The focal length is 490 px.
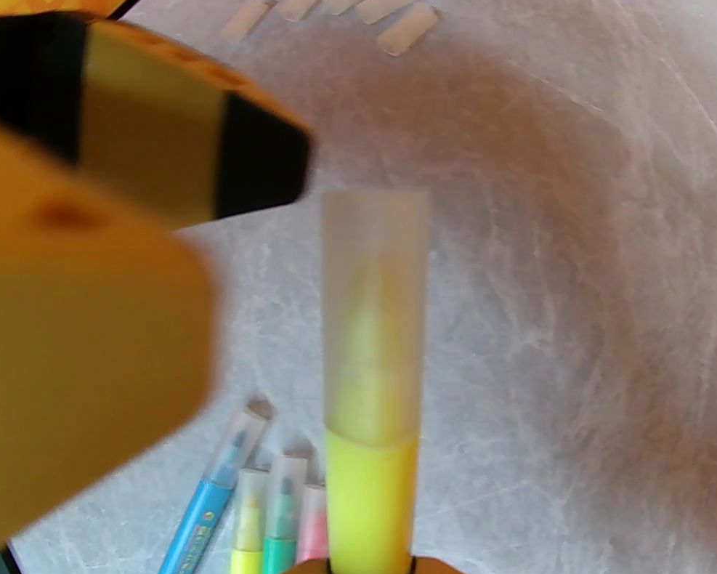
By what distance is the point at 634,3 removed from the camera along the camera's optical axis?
218 mm

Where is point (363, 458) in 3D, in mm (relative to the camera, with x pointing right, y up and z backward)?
(1, -23, -64)

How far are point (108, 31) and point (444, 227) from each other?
0.159 meters

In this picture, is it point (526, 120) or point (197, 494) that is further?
point (526, 120)

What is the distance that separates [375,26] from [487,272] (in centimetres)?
17.0

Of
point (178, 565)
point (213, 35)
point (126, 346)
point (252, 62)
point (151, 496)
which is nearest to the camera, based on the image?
point (126, 346)

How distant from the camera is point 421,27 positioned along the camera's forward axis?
25.1 cm

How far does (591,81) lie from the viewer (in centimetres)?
21.0

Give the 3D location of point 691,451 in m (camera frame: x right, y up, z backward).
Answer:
(0.132, -0.062, -0.149)

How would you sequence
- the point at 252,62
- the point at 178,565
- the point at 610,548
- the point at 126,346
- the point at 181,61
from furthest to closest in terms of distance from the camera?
the point at 252,62, the point at 178,565, the point at 610,548, the point at 181,61, the point at 126,346

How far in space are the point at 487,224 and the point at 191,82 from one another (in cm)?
14.7

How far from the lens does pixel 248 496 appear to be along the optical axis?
0.190m

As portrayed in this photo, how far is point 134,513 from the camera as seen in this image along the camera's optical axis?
0.212 m

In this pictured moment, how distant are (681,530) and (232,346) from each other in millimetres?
215

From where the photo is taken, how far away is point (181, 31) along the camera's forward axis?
0.326m

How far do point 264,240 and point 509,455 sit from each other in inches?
5.84

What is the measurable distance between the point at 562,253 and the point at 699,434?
0.096m

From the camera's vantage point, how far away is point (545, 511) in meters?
0.161

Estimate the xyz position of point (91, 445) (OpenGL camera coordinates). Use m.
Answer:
(-0.020, -0.012, -0.031)

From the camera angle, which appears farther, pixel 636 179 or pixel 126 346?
pixel 636 179

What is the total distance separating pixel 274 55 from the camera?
278 millimetres

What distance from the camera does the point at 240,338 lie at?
22.2 centimetres

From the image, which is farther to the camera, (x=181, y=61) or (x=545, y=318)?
(x=545, y=318)
